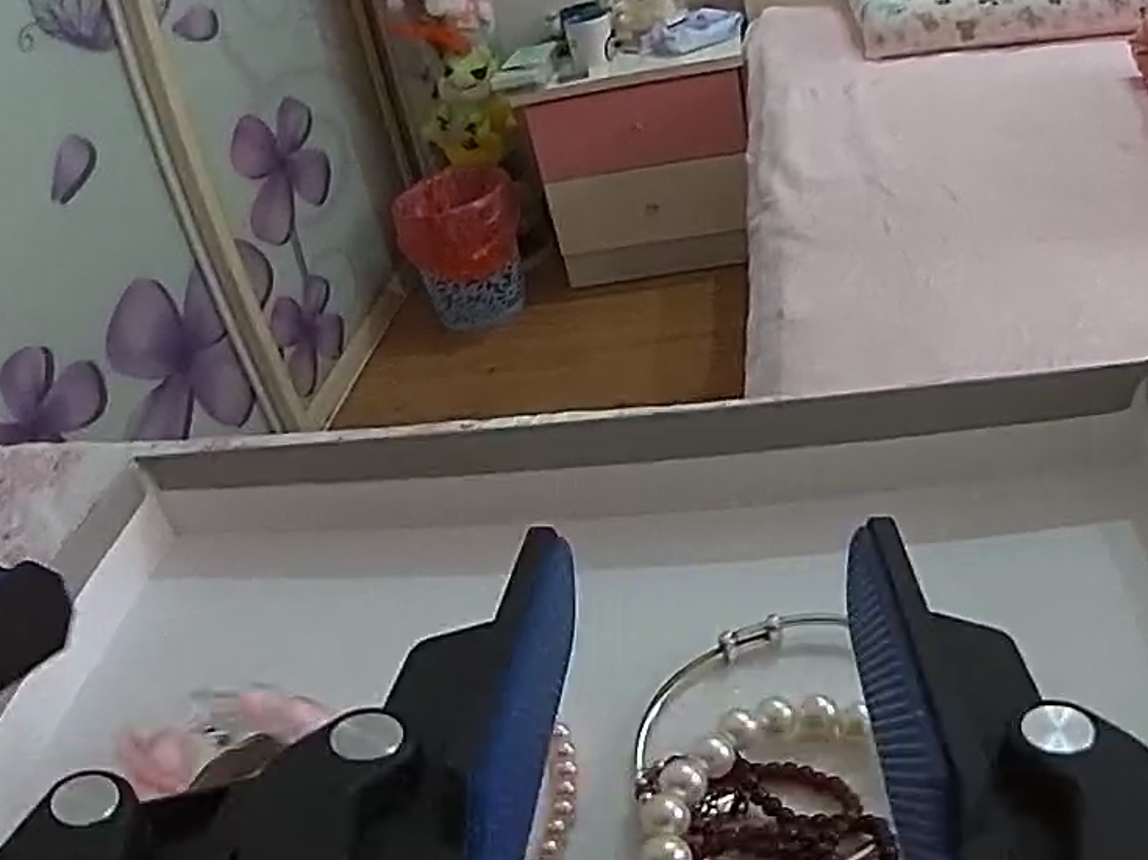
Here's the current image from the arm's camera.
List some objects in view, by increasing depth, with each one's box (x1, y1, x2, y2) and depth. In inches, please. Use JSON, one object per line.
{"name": "red trash can", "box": [390, 164, 523, 332], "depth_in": 73.8}
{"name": "pink nightstand", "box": [512, 39, 747, 287], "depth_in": 75.9}

